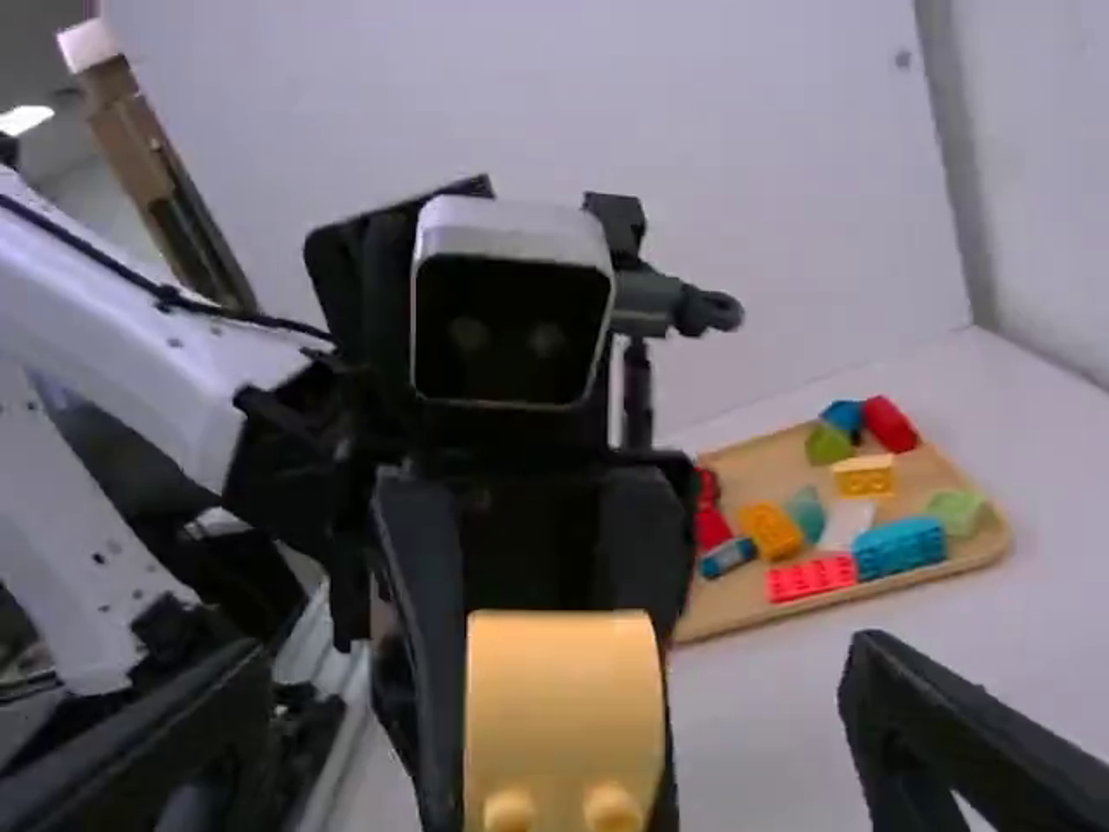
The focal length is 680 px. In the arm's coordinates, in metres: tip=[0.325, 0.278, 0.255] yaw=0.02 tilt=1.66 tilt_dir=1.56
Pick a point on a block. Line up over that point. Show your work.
Block: at (567, 702)
Where the gripper would land: (595, 744)
Offset right in the image ≈ -0.003 m
Offset up in the image ≈ 0.006 m
Image right, in the arm's axes = (cos(yaw), sin(yaw)) = (cos(0.02), sin(0.02)) = (1.000, 0.020)
Image up, in the arm's axes = (-sin(yaw), cos(yaw)) = (-0.020, 1.000)
Move = offset right × image right + offset up × image up = -0.003 × (1.000, 0.020) + 0.006 × (-0.020, 1.000) = (-0.003, 0.006) m
Target = tip + move = (0.325, 0.278) + (-0.003, 0.006) = (0.322, 0.284) m
Distance to move = √((-0.003)² + 0.006²) = 0.007 m
Already lined up (within 0.02 m)? 0.007 < 0.02, so yes
